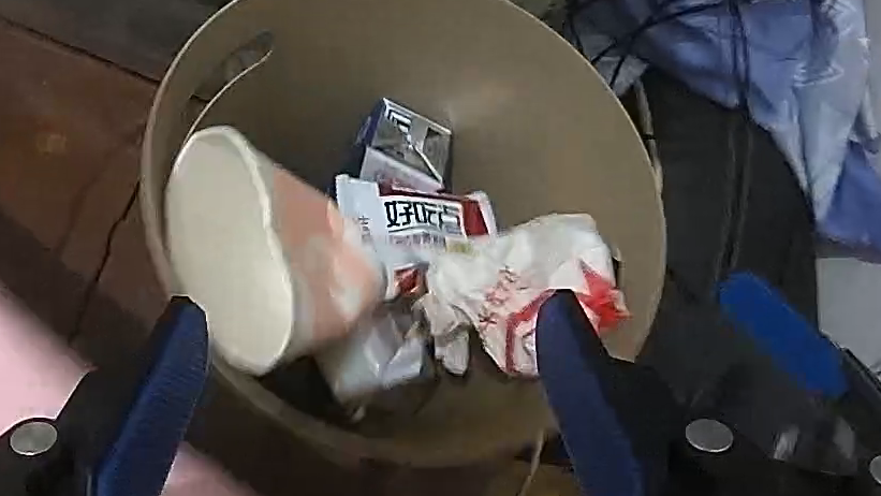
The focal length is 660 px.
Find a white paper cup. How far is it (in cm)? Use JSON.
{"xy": [277, 268], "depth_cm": 22.4}
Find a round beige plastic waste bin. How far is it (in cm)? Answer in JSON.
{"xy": [307, 50], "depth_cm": 31.4}
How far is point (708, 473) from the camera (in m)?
0.064
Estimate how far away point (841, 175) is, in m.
0.611
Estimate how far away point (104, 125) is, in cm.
45.2
